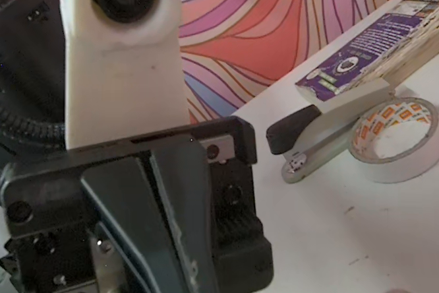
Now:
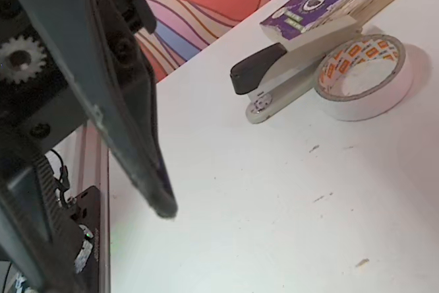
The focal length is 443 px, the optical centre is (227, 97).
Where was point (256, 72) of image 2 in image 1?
[291, 132]
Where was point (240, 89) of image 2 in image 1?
[276, 149]
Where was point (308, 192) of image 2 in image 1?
[343, 254]
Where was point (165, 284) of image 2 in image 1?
out of view
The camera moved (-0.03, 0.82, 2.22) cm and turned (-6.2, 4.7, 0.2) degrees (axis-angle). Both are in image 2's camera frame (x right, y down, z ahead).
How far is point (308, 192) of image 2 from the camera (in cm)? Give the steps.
Same point in image 1: (343, 254)
Lens distortion: small, but non-square pixels can throw off triangulation
Depth by eye ≈ 37.9 cm
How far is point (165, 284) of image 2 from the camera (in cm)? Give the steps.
Same point in image 1: out of view, so can't triangulate
Depth by eye ≈ 39.3 cm
